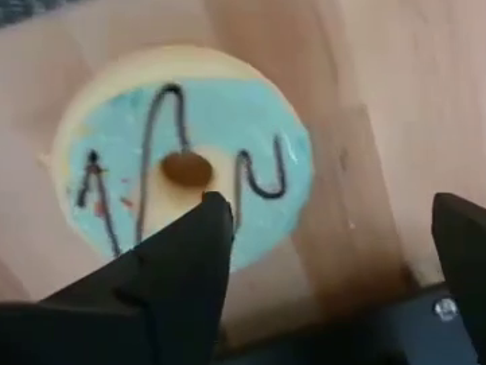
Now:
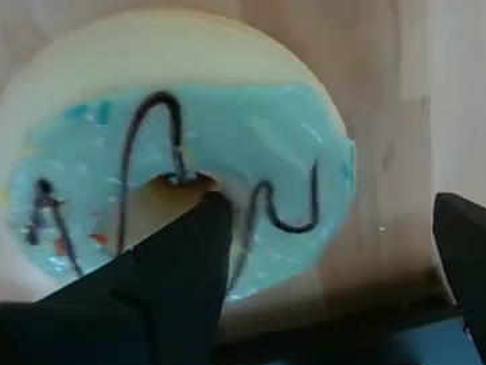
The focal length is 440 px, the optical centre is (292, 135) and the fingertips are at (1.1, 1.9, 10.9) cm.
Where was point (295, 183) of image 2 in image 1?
[265, 152]
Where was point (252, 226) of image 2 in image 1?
[239, 192]
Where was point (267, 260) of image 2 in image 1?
[253, 225]
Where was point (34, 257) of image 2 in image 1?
[79, 219]
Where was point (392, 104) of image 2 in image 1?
[338, 113]
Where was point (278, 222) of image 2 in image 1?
[256, 188]
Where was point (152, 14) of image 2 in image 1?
[162, 48]
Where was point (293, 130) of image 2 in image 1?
[259, 111]
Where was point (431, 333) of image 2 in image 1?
[412, 316]
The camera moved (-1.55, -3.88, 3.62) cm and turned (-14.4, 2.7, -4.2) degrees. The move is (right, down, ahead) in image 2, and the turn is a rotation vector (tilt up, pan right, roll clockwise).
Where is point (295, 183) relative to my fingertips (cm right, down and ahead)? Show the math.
Same point in image 1: (265, 152)
Lens distortion: small
With the camera's turn undone = (265, 152) rotated by (14.4, -2.7, 4.2) degrees = (246, 37)
Parallax in y = 37 − 183 = -146 px
Pixels from centre = 37 − 135 = -98 px
Depth = (focal length × move down − pixels from centre × move ahead) ÷ parallax = (440 × (-3.88) − (-98) × 3.62) ÷ (-146) = (-1707.2 − (-354.76)) ÷ (-146) = -1352.44 ÷ (-146) = 9.3 cm
Right of the camera = (x − centre x) × depth ÷ focal length = (295 − 292) × 9.3 ÷ 440 = 0.1 cm
Down from the camera = (y − centre y) × depth ÷ focal length = (183 − 135) × 9.3 ÷ 440 = 1.0 cm
From the fingertips = (right, down, depth) − fingertips = (0.1, 1.0, 9.3) − (1.1, 1.9, 10.9) = (-1.0, -0.9, -1.6) cm
Would the fingertips close on that exact spot? maybe
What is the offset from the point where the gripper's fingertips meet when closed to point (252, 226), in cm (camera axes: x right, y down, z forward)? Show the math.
Same point in image 1: (239, 192)
Lens distortion: small
With the camera's turn undone = (239, 192) rotated by (14.4, -2.7, 4.2) degrees = (218, 76)
Parallax in y = 76 − 226 = -150 px
Pixels from centre = 76 − 135 = -59 px
Depth = (focal length × move down − pixels from centre × move ahead) ÷ parallax = (440 × (-3.88) − (-59) × 3.62) ÷ (-150) = (-1707.2 − (-213.58)) ÷ (-150) = -1493.62 ÷ (-150) = 10.0 cm
Right of the camera = (x − centre x) × depth ÷ focal length = (252 − 292) × 10.0 ÷ 440 = -0.9 cm
Down from the camera = (y − centre y) × depth ÷ focal length = (226 − 135) × 10.0 ÷ 440 = 2.1 cm
From the fingertips = (right, down, depth) − fingertips = (-0.9, 2.1, 10.0) − (1.1, 1.9, 10.9) = (-2.0, 0.2, -0.9) cm
Would the fingertips close on that exact spot? yes
